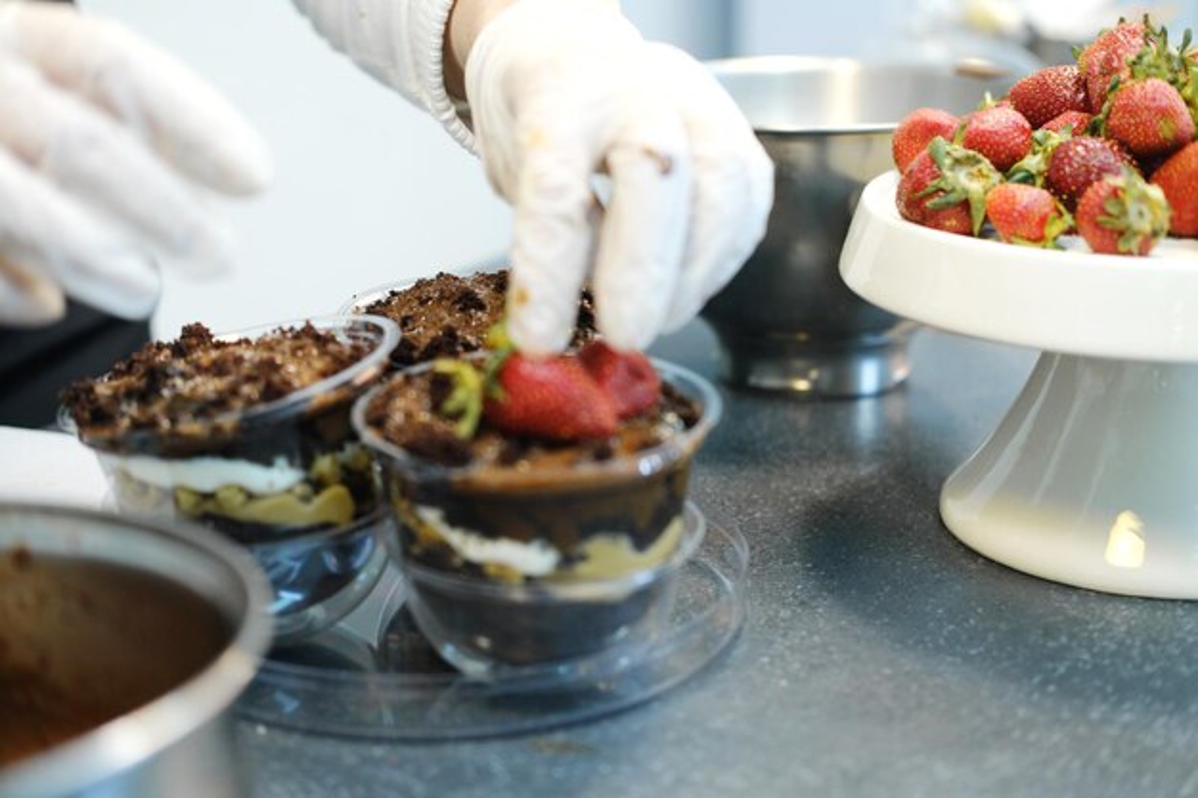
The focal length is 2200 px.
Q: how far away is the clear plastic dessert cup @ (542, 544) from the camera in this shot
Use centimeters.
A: Approximately 59 centimeters.
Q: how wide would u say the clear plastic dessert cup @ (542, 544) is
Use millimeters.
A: Approximately 89 millimeters.
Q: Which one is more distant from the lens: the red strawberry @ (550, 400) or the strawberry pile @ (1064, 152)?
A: The strawberry pile.
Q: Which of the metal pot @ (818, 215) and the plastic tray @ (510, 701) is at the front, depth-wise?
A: The plastic tray.
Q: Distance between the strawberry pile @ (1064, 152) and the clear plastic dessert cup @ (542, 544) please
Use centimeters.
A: Approximately 23 centimeters.
